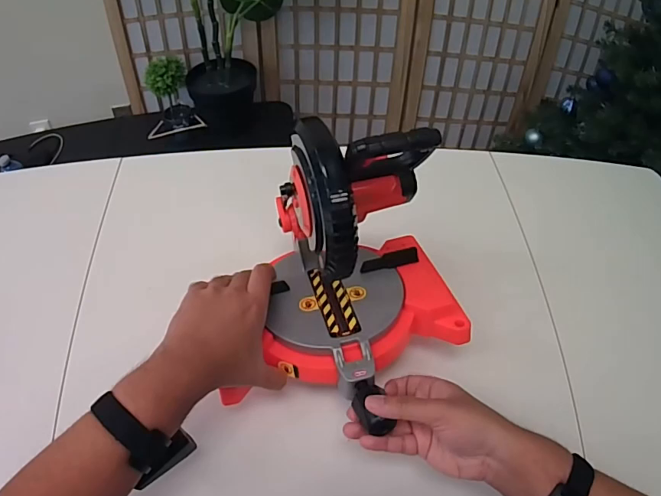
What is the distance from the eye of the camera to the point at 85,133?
3.931 feet

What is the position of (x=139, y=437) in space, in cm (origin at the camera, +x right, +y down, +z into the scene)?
(-14.1, 14.1, 31.0)

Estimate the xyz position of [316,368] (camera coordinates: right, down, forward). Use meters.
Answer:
(-0.012, 0.111, 0.425)

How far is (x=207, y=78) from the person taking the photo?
111.4cm

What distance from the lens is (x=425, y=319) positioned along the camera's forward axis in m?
0.465

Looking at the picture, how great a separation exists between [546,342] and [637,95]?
2.090 ft

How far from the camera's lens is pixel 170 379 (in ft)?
1.113

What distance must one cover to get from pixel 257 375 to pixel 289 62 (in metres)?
1.042

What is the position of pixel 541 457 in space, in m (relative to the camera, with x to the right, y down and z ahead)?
(0.173, 0.160, 0.321)

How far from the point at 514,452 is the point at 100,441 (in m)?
0.319

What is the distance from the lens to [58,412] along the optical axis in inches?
17.18

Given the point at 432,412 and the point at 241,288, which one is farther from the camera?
the point at 241,288

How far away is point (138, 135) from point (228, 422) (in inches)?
36.42

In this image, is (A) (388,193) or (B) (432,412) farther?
(A) (388,193)

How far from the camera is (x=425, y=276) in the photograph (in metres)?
0.491

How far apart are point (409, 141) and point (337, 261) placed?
4.28 inches

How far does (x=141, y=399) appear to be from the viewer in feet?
1.049

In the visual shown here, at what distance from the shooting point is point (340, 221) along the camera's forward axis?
1.152 feet

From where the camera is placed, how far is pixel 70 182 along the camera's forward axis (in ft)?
2.166

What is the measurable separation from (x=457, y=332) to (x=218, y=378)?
0.238 metres
